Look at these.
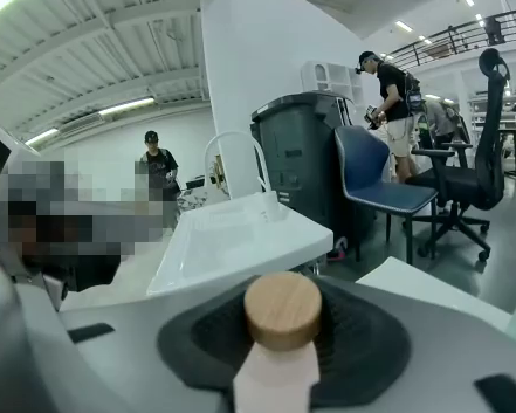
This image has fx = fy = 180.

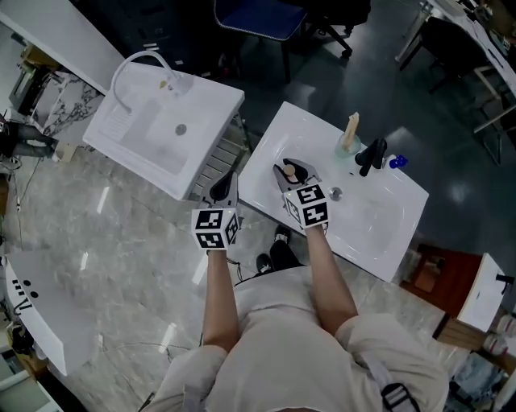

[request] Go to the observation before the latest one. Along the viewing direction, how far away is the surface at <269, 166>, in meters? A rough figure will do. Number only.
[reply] 1.2
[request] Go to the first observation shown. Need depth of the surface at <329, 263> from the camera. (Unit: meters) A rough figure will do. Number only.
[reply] 1.0
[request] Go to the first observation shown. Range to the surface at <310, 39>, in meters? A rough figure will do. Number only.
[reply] 1.8
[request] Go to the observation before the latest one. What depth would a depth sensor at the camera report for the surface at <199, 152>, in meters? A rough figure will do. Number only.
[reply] 4.0
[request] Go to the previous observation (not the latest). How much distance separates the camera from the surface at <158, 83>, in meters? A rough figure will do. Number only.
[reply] 2.5
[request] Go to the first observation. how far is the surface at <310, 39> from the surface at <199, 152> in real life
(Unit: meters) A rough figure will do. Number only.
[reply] 3.2
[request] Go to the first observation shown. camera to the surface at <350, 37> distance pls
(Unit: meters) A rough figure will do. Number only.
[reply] 2.0
